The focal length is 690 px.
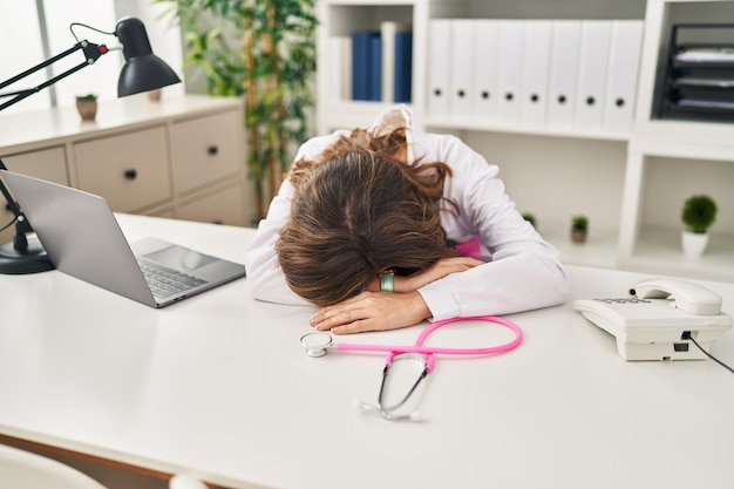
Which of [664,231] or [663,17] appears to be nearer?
[663,17]

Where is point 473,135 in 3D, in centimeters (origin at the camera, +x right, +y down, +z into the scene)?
(45, -46, 292)

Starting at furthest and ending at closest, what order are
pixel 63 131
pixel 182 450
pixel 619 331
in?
pixel 63 131 > pixel 619 331 > pixel 182 450

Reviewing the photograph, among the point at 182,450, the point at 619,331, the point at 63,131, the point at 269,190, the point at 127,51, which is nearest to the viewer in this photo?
the point at 182,450

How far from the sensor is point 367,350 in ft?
3.59

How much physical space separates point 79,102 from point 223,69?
0.93 metres

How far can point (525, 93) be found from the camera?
246 centimetres

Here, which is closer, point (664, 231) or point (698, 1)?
point (698, 1)

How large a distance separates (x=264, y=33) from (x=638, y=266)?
5.75ft

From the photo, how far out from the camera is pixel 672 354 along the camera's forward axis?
106 centimetres

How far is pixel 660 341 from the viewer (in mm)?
1051

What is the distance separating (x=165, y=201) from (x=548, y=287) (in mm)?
1584

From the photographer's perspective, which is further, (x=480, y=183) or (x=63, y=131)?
(x=63, y=131)

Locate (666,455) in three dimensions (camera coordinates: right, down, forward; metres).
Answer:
(0.36, 0.25, 0.82)

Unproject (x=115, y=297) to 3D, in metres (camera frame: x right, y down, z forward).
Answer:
(-0.48, 0.10, 1.31)

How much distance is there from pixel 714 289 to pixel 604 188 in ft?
4.89

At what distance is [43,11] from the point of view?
8.41ft

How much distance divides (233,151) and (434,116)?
83cm

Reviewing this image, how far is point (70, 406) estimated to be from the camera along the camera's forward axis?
0.94 meters

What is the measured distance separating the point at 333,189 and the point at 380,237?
4.6 inches

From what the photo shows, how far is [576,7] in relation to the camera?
2613 mm

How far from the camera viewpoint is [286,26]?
2889 mm

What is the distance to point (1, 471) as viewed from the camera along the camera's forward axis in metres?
0.73
